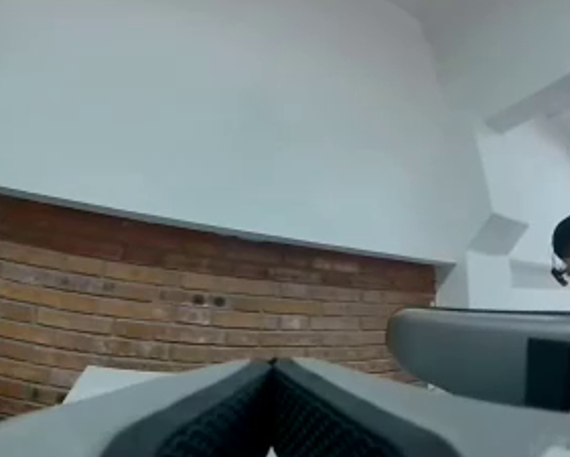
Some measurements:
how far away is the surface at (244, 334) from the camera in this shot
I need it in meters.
1.015 m
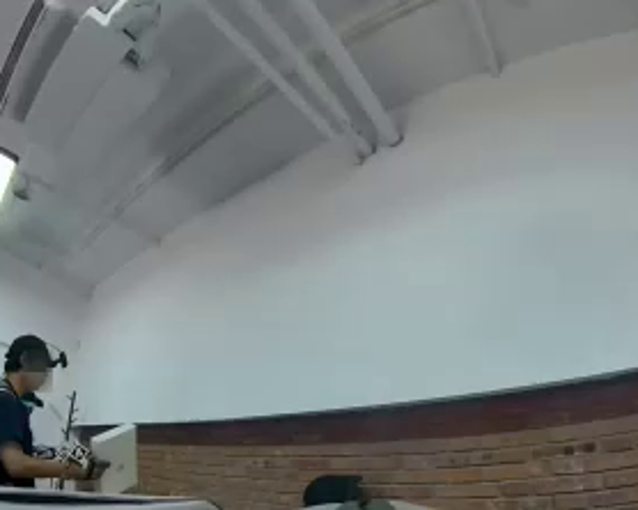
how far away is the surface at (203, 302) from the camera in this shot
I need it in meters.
2.280 m
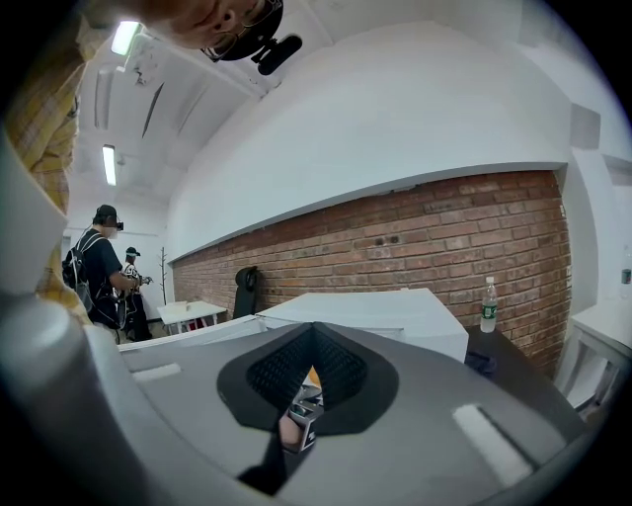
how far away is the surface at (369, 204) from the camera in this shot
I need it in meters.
0.704 m
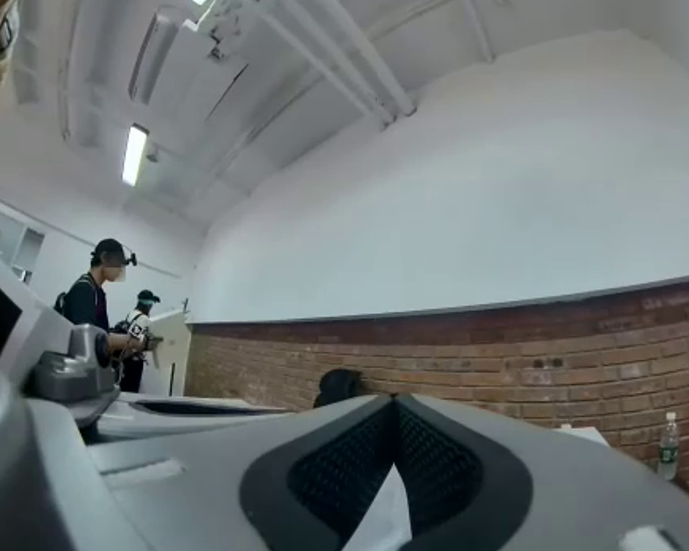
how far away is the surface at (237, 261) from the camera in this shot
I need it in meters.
2.551 m
